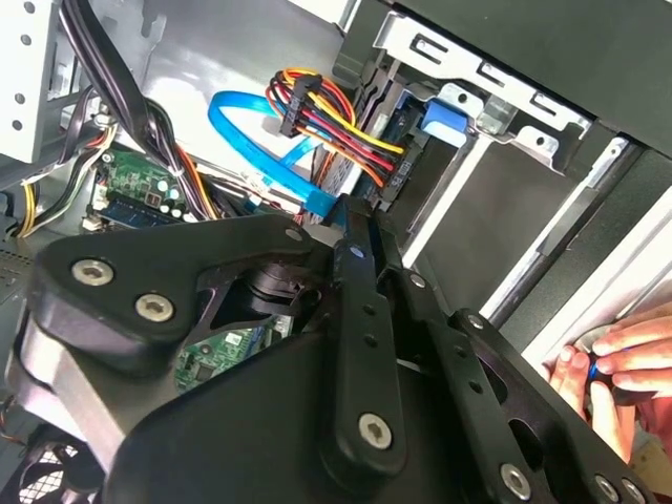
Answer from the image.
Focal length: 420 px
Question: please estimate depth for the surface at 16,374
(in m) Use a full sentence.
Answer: The surface at 16,374 is at a depth of 0.074 m.

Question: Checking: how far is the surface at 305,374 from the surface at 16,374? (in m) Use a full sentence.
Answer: From the surface at 305,374 to the surface at 16,374 it is 0.052 m.

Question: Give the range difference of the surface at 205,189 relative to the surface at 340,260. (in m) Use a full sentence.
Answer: The depth of the surface at 205,189 exceeds that of the surface at 340,260 by 0.152 m.

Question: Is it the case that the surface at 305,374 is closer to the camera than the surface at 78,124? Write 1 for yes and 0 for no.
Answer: 1

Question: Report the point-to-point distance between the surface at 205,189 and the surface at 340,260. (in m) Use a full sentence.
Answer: The segment joining the surface at 205,189 and the surface at 340,260 has a length of 0.177 m.

